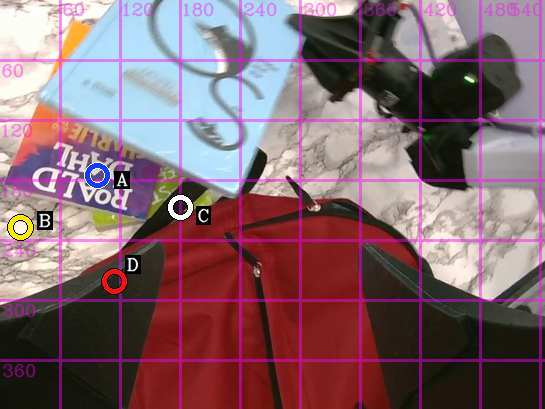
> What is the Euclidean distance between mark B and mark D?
~32.7 centimeters
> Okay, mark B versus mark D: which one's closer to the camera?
Mark D
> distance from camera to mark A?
~34.2 centimeters
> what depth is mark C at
~37.2 centimeters
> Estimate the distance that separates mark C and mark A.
~9.0 centimeters
